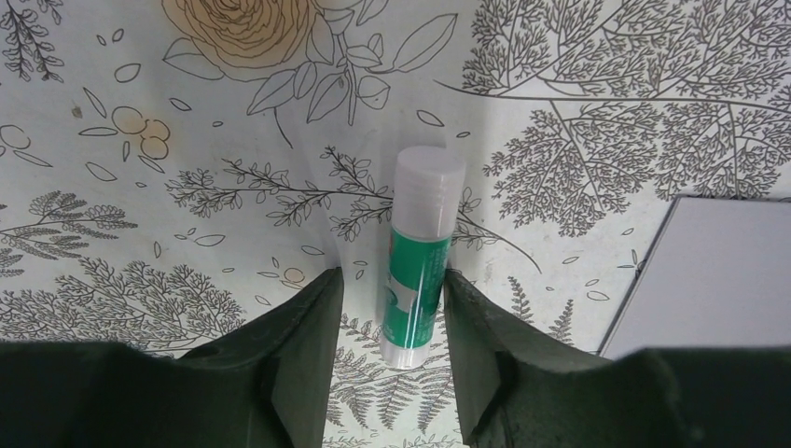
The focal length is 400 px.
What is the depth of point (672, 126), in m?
0.118
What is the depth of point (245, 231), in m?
0.139
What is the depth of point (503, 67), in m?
0.109
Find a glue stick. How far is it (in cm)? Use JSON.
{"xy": [429, 167], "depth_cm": 11.6}
